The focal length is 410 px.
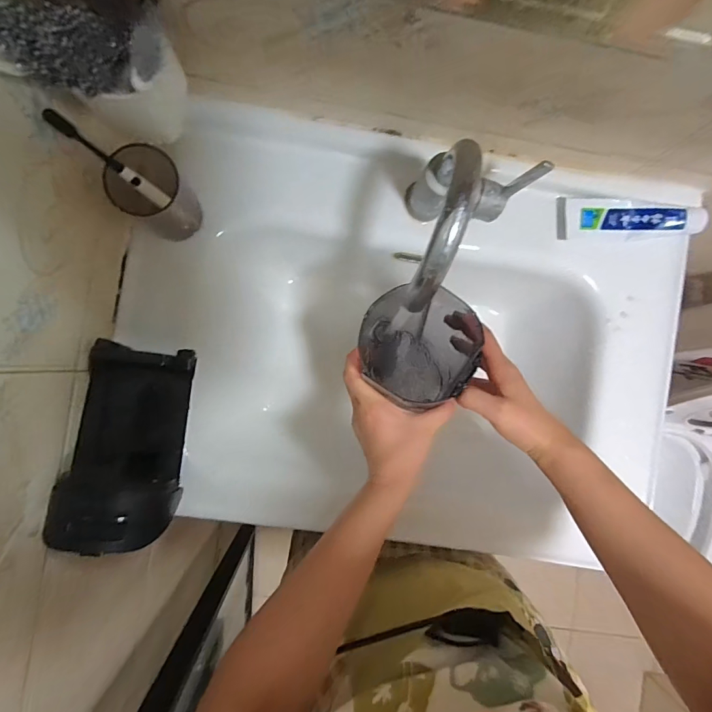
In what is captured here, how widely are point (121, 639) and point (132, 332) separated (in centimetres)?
52.0

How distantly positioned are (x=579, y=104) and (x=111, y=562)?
2.762 ft

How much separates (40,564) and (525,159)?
27.87 inches

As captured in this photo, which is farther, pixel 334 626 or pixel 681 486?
pixel 681 486

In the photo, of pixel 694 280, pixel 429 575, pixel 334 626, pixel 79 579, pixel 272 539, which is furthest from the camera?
pixel 694 280

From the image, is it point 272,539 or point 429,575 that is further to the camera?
point 272,539

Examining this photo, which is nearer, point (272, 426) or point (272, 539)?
point (272, 426)

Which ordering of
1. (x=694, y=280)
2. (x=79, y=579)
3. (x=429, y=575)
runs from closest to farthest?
(x=429, y=575), (x=79, y=579), (x=694, y=280)

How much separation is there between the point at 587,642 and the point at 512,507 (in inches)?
19.89

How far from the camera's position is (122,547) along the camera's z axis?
40.6 cm

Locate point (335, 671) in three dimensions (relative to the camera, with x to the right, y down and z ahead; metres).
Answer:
(-0.020, 0.310, 0.407)

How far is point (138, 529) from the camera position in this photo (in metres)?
0.42

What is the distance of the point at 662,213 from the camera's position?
0.52 meters

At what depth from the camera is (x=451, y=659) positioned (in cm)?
37.5

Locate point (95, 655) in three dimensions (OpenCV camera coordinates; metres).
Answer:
(-0.365, 0.421, 0.581)

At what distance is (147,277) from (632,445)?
2.123 feet

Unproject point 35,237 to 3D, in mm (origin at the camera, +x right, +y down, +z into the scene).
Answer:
(-271, -100, 350)

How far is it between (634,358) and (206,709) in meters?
0.58

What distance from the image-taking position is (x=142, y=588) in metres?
0.72

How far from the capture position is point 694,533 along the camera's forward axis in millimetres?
1034

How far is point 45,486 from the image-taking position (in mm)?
412

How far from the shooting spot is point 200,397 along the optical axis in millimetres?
545

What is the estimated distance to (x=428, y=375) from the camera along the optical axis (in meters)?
0.58
